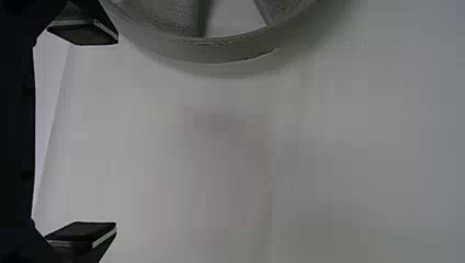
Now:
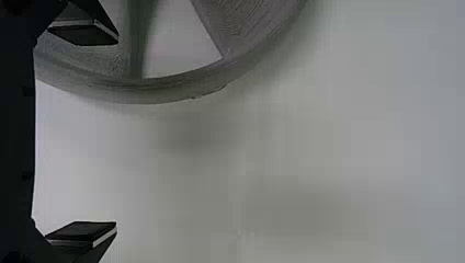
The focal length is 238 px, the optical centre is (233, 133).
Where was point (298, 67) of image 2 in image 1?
[335, 40]
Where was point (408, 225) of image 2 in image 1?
[437, 189]
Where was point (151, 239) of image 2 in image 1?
[202, 177]
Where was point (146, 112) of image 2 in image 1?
[204, 73]
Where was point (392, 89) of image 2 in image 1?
[425, 62]
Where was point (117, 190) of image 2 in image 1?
[178, 134]
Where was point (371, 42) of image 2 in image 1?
[405, 19]
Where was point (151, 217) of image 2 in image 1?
[203, 159]
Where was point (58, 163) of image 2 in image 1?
[135, 110]
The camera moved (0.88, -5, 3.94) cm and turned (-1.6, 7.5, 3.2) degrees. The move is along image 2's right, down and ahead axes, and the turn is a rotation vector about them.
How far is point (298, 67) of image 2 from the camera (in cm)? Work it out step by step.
In image 1: (335, 40)
Lens distortion: small
With the camera's turn undone = (335, 40) rotated by (1.6, -7.5, -3.2) degrees = (296, 32)
Parallax in y = 32 - 67 = -35 px
Pixels from centre = 32 - 133 = -101 px
Depth = (focal length × move down - pixels from centre × move ahead) / parallax = (238 × (-5) - (-101) × 3.94) / (-35) = (-1190 - (-397.94)) / (-35) = -792.06 / (-35) = 22.6 cm
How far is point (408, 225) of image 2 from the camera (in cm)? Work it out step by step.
In image 1: (437, 189)
Lens distortion: small
With the camera's turn undone = (437, 189) rotated by (1.6, -7.5, -3.2) degrees = (390, 168)
Parallax in y = 168 - 225 = -57 px
Pixels from centre = 168 - 133 = 35 px
Depth = (focal length × move down - pixels from centre × move ahead) / parallax = (238 × (-5) - 35 × 3.94) / (-57) = (-1190 - 137.9) / (-57) = -1327.9 / (-57) = 23.3 cm
